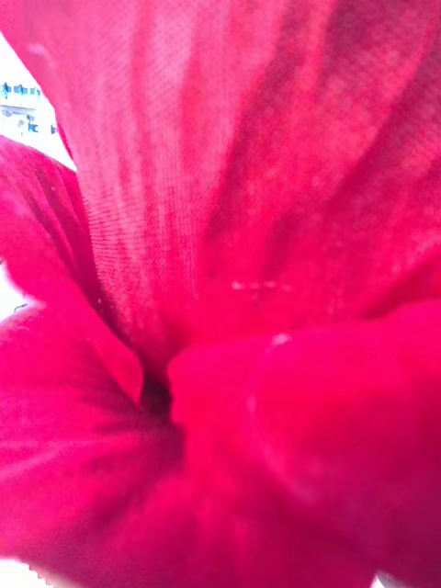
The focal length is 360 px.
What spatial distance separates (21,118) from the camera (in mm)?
4528
